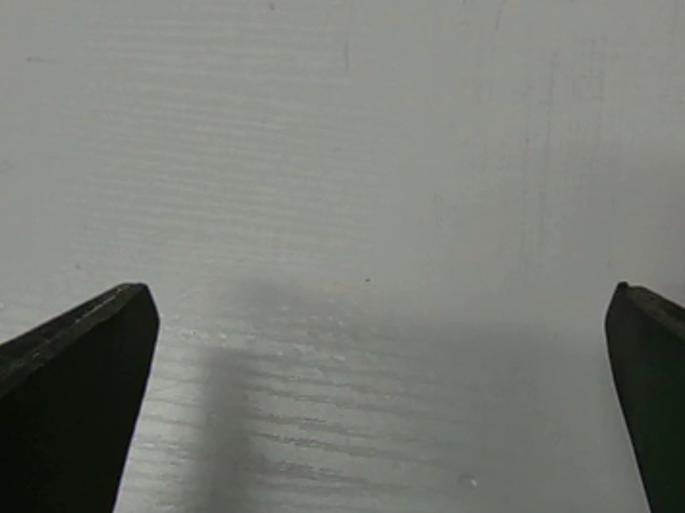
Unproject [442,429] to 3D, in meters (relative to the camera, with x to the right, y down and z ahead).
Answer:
(0.023, 0.039, 0.173)

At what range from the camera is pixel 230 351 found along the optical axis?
18.3 cm

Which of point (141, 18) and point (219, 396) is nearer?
point (219, 396)

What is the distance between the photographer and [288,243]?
0.626ft

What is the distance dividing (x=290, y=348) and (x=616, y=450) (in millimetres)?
77

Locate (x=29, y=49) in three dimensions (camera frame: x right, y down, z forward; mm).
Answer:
(-90, -60, 217)

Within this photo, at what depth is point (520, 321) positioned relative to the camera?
0.590 ft

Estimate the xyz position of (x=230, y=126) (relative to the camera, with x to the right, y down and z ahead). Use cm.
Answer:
(-3.0, -3.5, 20.3)

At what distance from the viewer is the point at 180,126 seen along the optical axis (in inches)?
8.05

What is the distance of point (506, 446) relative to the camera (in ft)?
0.560

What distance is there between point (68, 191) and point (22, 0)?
67 mm

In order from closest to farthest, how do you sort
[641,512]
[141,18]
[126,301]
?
[126,301]
[641,512]
[141,18]

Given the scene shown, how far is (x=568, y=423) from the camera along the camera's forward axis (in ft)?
0.561

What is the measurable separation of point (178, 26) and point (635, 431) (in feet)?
0.528

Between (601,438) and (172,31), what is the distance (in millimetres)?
156

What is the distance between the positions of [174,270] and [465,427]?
0.079 metres

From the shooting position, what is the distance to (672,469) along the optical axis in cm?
11.5

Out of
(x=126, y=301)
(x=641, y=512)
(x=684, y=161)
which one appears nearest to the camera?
(x=126, y=301)

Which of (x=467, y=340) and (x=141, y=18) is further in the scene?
(x=141, y=18)

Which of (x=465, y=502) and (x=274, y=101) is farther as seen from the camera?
(x=274, y=101)

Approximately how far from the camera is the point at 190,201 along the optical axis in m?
0.197

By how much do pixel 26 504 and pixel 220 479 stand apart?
0.242 feet

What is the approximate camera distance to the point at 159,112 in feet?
0.677
